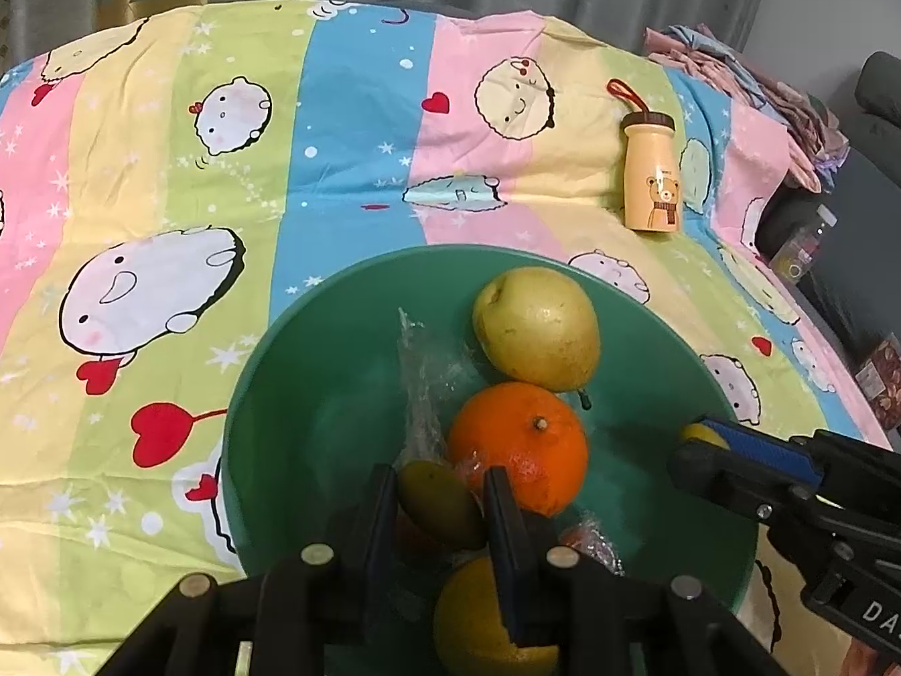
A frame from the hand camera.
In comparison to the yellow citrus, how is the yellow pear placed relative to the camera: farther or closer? farther
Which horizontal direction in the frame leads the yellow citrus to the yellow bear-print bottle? right
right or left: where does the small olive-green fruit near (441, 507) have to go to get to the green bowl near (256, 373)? left
